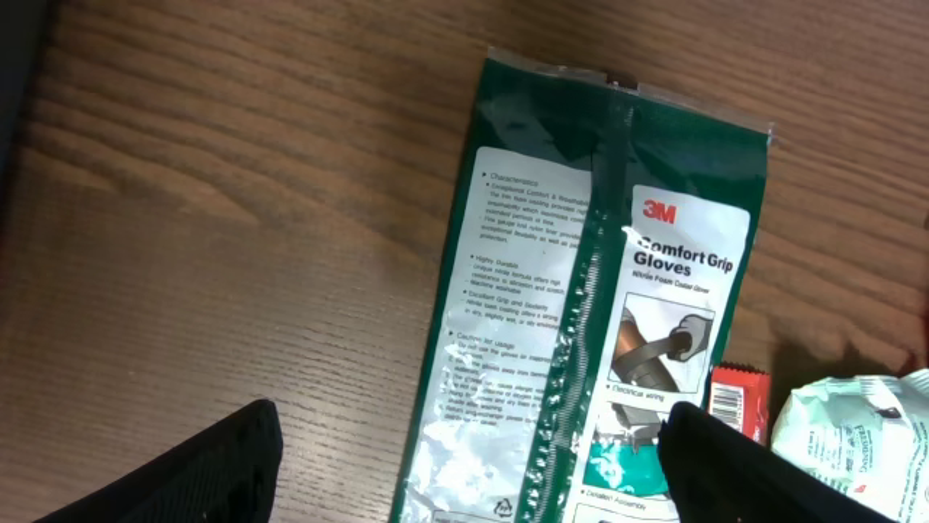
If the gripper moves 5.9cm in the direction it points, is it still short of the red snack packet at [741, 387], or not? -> yes
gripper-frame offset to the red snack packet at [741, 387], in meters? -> 0.128m right, 0.079m down, 0.102m forward
